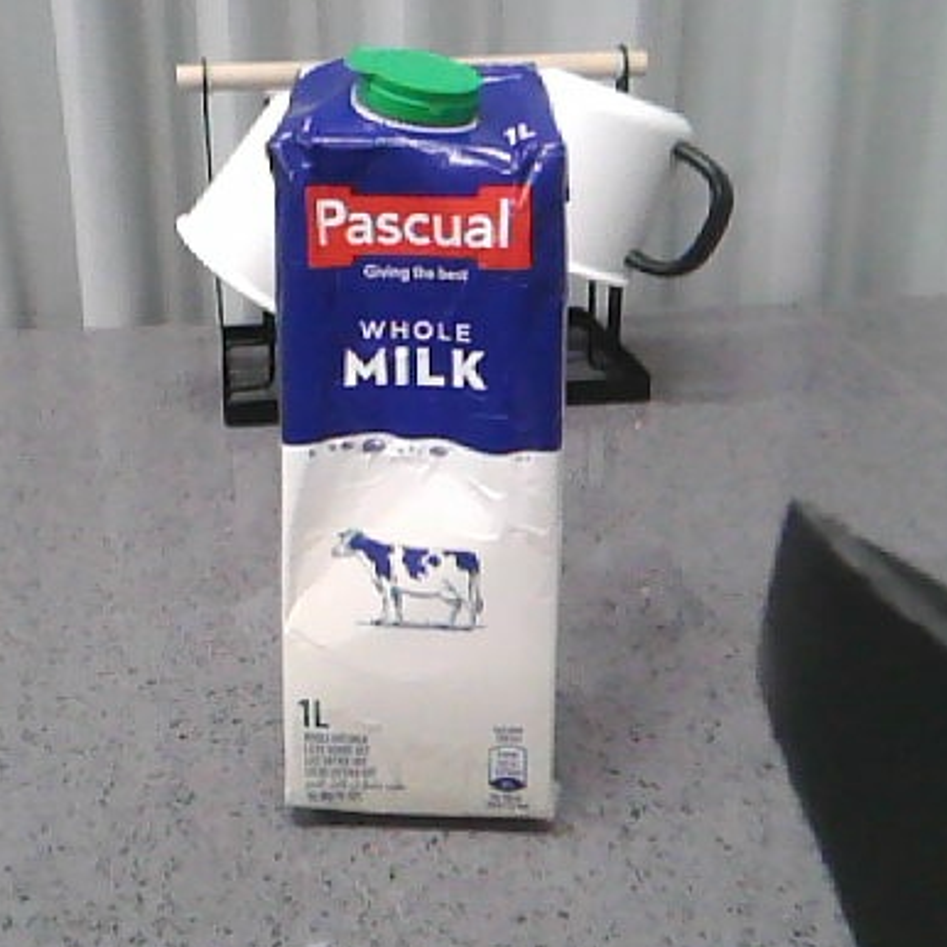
- Compute the real length of the Pascual milk carton.
- It measures roughly 0.204m.
- Does a 0.14m opening suffice to grasp the Pascual milk carton across its width? Reply YES or NO.
- YES
